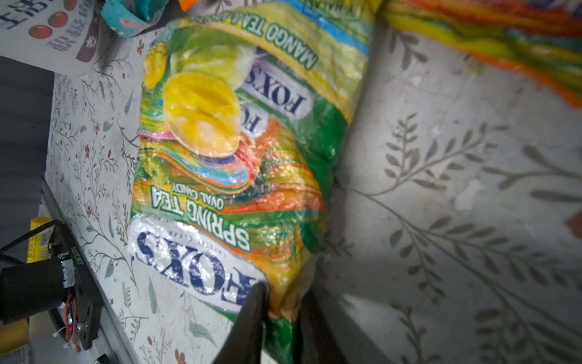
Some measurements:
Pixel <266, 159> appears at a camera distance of 2.9 inches.
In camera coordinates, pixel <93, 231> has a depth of 10.1 inches.
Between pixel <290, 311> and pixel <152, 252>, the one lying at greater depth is pixel <152, 252>.
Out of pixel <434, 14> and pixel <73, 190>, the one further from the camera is pixel <73, 190>.
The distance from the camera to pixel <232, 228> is 3.2 inches.
